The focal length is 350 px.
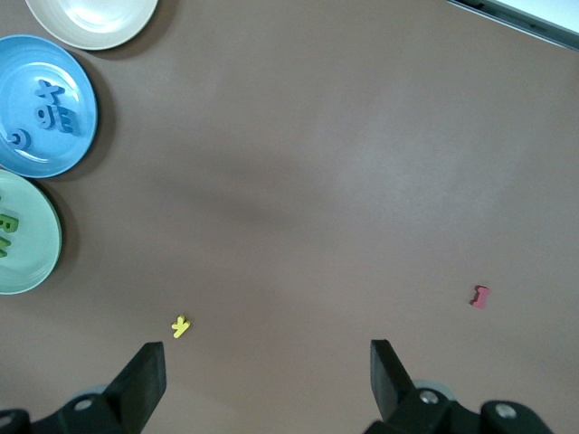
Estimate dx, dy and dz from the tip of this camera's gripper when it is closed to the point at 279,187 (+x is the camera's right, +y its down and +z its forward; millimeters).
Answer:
(-7, -105, 351)

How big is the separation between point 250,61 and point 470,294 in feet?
1.53

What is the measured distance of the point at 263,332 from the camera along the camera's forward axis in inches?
21.73

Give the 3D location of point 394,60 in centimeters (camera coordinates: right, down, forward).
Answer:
(14.1, -21.6, 47.4)

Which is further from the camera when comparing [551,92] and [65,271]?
[65,271]

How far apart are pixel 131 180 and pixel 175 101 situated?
0.14 meters

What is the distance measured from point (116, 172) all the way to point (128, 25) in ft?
0.69

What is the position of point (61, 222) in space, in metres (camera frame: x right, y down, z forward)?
(-0.365, 0.007, 0.551)

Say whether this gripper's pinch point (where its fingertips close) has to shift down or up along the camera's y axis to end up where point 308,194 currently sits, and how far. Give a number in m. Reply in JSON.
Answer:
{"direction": "up", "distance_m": 0.094}

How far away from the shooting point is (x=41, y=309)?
57.8 cm

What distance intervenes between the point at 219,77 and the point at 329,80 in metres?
0.16

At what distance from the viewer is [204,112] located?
1.659 ft

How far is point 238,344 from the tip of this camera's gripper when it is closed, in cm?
42.6

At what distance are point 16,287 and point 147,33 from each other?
444 mm

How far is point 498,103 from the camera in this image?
473 millimetres

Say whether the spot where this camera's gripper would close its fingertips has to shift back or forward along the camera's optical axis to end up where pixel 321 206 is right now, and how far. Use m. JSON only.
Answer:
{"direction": "forward", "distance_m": 0.350}

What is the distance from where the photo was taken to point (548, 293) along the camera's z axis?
19.99 inches

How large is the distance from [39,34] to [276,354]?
1.959 feet

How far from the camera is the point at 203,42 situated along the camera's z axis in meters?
0.49

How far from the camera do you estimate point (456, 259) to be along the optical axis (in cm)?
51.1

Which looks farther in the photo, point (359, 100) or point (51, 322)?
point (51, 322)

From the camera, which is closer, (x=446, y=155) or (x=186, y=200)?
(x=446, y=155)

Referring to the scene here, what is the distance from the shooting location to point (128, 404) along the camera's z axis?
0.381ft

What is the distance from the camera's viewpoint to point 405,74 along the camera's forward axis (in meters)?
0.48

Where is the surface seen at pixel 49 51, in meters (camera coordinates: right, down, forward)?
(-0.347, -0.240, 0.496)
